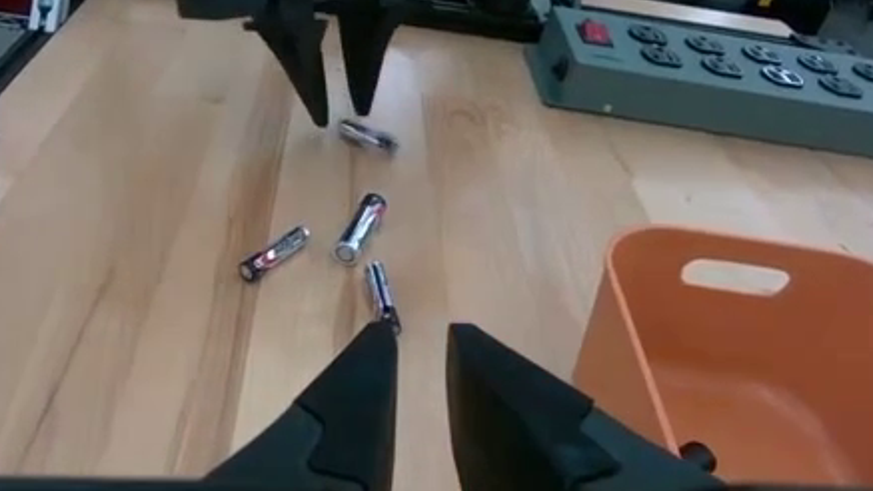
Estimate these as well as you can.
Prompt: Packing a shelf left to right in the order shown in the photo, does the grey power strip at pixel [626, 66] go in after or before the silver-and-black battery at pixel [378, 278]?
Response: after

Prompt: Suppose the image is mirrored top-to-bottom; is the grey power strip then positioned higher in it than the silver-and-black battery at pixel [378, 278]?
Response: no

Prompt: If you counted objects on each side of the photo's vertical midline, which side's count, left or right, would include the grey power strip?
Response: right

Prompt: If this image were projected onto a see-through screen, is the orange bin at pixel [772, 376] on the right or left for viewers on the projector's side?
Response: right

